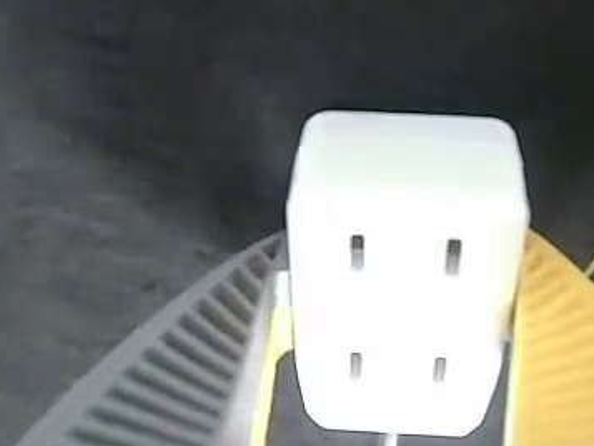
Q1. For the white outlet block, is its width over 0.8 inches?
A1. yes

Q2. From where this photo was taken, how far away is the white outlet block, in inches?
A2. Approximately 4.1 inches.

